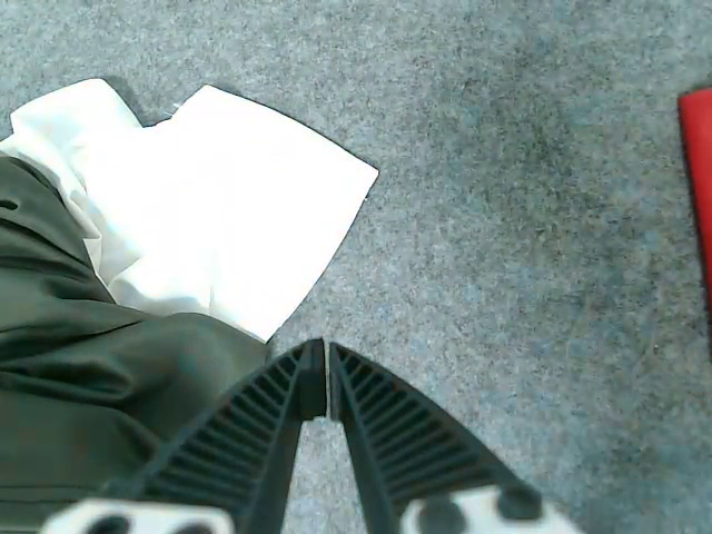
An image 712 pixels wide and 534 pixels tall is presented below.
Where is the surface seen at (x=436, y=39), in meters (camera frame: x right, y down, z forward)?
(0.041, -0.101, 0.232)

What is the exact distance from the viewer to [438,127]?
0.24m

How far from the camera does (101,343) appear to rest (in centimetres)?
22.4

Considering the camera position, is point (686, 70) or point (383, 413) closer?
point (383, 413)

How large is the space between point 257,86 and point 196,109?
3.2cm

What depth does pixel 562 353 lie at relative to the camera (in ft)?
0.81

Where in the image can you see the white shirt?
(221, 210)

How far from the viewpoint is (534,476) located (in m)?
0.25

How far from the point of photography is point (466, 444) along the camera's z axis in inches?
3.59

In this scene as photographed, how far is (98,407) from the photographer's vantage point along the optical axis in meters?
0.21

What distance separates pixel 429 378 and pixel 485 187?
9.7cm

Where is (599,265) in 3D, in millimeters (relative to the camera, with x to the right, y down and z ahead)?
(119, 2, 241)

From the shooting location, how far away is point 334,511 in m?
0.26

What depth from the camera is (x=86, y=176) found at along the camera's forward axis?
241mm

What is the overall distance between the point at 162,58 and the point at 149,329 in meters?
0.13

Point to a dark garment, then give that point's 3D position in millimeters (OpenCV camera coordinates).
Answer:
(101, 356), at (-106, 41, 221)

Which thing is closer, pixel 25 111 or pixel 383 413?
pixel 383 413

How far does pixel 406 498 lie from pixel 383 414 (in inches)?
0.83
